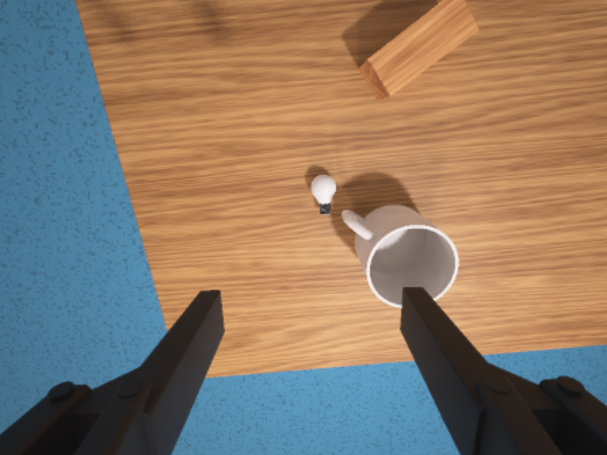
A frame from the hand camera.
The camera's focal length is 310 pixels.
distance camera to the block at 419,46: 0.28 m
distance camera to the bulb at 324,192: 0.34 m
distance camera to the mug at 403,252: 0.39 m
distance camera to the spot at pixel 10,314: 1.13 m
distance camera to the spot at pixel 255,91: 0.34 m
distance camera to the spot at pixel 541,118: 0.34 m
